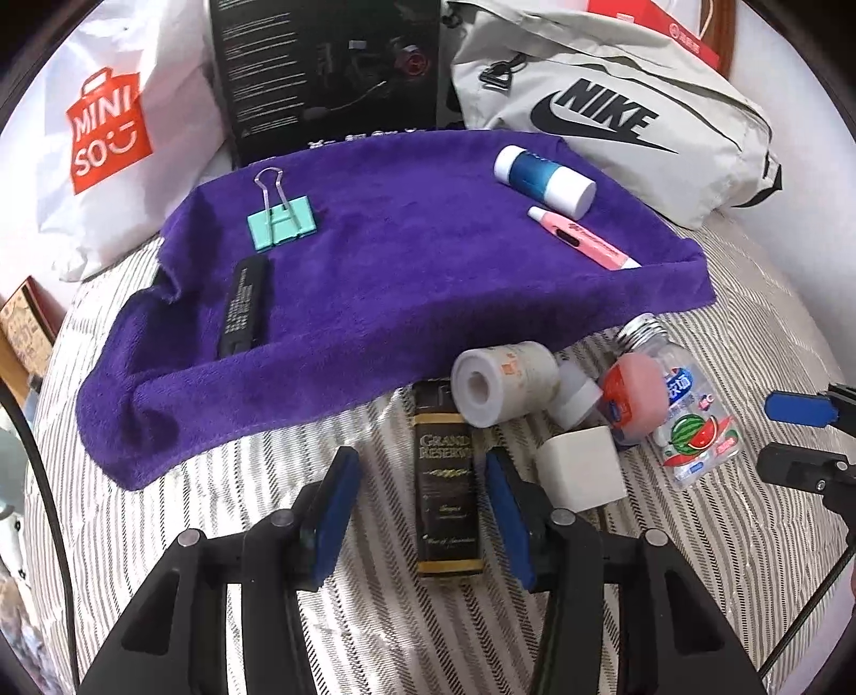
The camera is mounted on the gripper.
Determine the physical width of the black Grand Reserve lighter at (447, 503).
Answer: 2 cm, roughly.
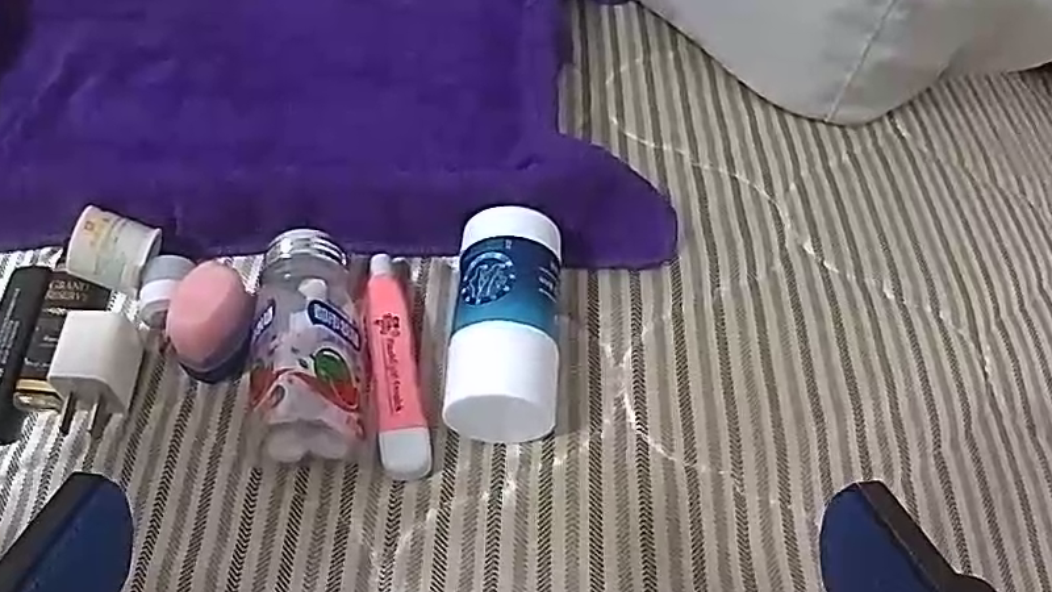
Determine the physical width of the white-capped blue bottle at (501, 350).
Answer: 3 cm, roughly.
